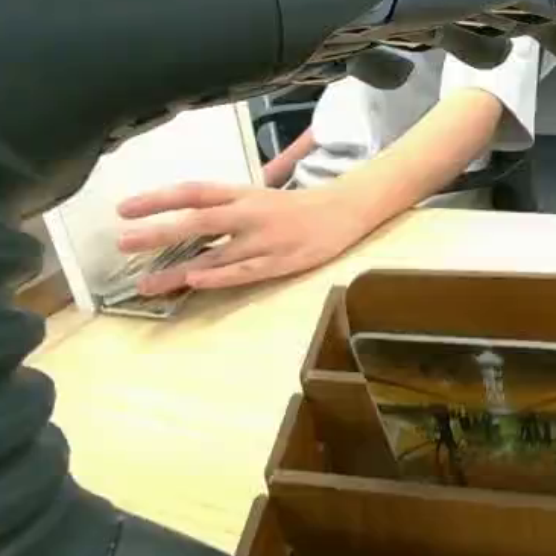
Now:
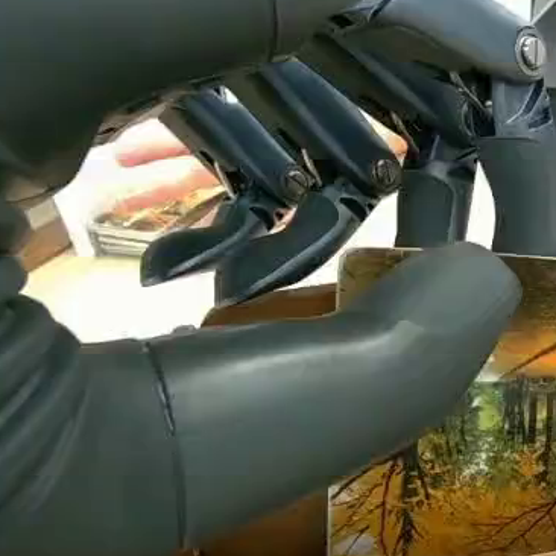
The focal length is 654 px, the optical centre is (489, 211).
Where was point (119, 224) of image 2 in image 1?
[118, 281]
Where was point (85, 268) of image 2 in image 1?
[86, 326]
